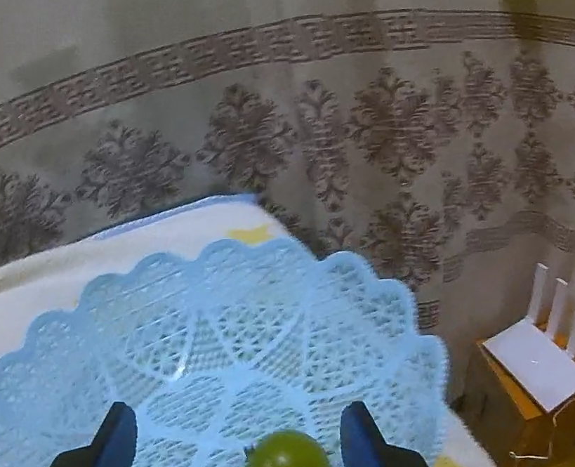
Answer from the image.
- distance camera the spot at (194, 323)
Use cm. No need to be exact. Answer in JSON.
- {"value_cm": 25}
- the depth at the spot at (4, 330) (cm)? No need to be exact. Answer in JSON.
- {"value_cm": 31}
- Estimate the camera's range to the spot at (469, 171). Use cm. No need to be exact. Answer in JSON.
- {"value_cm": 70}
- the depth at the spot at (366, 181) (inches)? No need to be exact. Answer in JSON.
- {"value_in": 21}
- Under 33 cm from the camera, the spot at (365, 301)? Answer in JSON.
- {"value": true}
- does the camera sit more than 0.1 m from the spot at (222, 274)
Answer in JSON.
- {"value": true}
